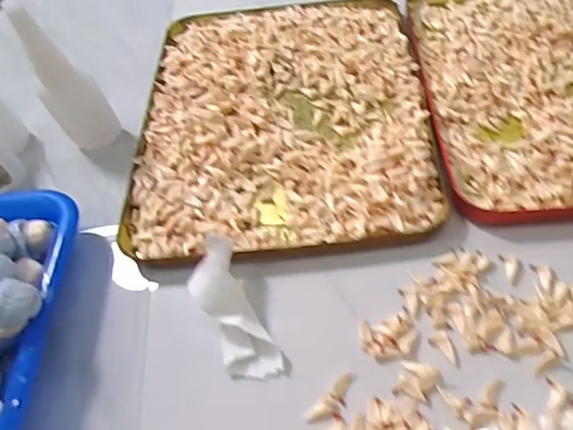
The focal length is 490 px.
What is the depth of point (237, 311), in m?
0.25
